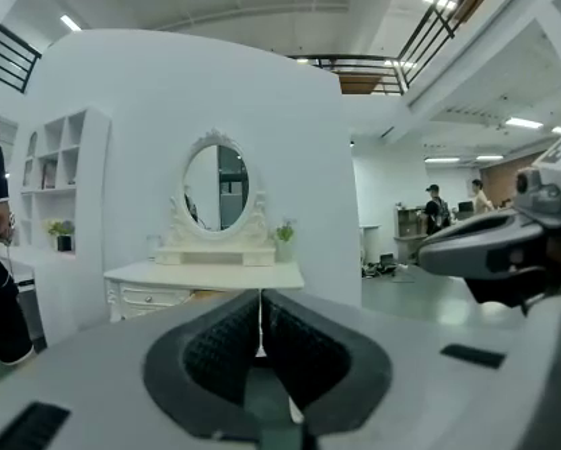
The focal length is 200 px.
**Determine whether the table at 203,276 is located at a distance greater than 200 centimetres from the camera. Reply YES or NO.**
NO

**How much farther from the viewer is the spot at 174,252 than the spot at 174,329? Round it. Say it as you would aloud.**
One hundred three centimetres

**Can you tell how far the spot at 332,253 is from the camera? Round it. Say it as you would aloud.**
One hundred twenty-five centimetres

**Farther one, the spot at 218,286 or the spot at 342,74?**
The spot at 342,74

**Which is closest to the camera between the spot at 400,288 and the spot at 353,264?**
The spot at 353,264

